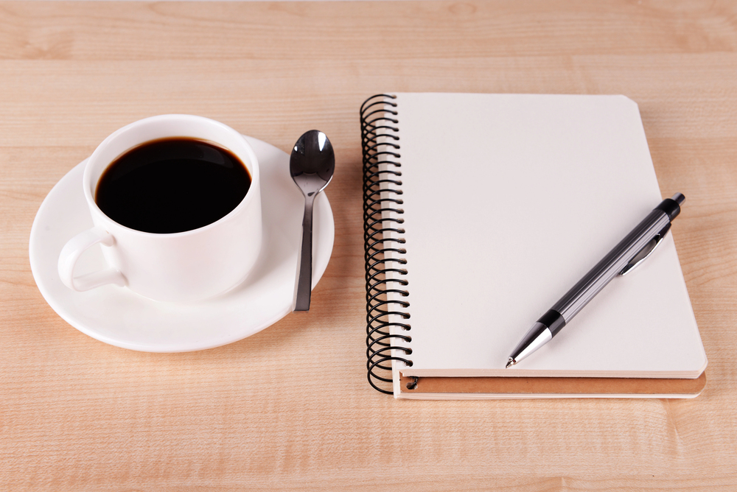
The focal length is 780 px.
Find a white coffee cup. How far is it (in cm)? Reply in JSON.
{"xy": [169, 251], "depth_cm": 35.6}
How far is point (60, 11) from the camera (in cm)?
54.4
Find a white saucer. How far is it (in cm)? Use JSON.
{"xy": [177, 318], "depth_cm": 38.1}
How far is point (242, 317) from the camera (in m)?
0.381
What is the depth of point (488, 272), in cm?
40.5
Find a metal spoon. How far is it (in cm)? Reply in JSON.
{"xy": [311, 184], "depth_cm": 42.8}
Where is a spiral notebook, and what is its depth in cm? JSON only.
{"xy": [517, 249], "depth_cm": 41.3}
